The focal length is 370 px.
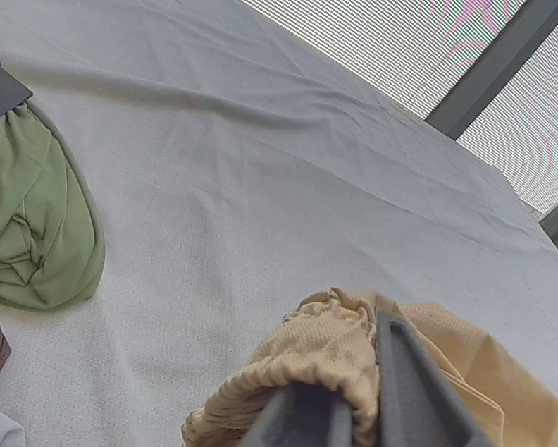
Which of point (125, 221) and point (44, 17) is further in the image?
point (44, 17)

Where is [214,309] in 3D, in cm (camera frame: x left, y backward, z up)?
(5.1, -29.6, -6.8)

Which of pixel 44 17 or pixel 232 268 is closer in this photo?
pixel 232 268

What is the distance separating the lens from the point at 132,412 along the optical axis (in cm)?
21.6

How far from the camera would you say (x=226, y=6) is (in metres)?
0.804

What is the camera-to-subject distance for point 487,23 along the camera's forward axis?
3.636 ft

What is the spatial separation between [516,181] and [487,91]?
0.602 meters

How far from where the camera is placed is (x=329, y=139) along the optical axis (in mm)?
626

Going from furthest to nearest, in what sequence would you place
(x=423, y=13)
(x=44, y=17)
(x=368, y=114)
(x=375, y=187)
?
(x=423, y=13) > (x=368, y=114) > (x=375, y=187) > (x=44, y=17)

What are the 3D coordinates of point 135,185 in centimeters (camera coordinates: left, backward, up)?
(12.9, -32.7, 2.9)

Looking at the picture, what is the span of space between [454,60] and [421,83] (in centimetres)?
16.5

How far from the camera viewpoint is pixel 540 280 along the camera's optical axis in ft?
2.468

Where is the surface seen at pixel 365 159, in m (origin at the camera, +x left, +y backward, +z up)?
(-0.159, -0.658, 0.116)

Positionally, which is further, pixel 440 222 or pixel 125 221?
pixel 440 222

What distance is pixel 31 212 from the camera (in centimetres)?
22.2

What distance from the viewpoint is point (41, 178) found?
0.770 feet

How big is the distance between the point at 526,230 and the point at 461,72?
700 mm

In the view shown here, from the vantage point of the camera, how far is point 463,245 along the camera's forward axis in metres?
0.644

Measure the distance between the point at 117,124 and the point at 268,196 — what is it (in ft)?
0.591

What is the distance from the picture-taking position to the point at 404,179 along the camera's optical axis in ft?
2.301

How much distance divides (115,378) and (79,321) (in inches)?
1.65

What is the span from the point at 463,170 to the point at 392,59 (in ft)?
1.653

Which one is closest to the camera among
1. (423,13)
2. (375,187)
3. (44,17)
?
(44,17)
